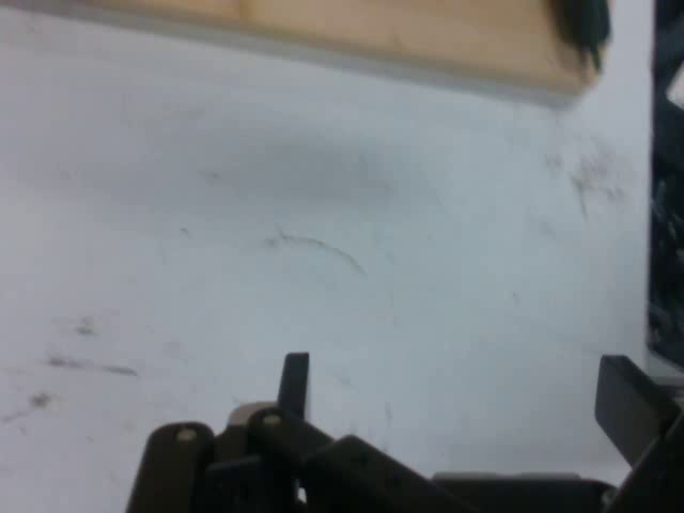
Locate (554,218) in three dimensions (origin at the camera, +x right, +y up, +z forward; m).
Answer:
(0.111, 0.020, 0.342)

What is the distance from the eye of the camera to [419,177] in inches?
13.38

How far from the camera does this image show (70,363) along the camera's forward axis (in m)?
0.329

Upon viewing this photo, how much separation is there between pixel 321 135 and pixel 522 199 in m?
0.111

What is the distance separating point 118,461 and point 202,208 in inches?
5.29

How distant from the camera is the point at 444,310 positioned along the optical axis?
1.109 ft

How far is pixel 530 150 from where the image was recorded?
13.48 inches

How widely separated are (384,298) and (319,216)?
55 mm

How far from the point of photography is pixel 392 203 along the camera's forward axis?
339mm

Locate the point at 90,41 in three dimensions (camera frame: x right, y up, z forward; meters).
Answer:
(-0.130, 0.111, 0.336)

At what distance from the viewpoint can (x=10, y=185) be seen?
1.085 ft

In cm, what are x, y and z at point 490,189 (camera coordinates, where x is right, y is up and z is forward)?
(7.8, 3.5, 34.1)

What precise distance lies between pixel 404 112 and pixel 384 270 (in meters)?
0.084

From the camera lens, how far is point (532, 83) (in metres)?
0.343

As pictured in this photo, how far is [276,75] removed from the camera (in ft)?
1.113

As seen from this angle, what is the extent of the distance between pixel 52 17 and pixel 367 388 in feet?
0.823

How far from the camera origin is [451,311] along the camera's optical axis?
13.31 inches

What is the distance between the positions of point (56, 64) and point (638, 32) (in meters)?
0.305
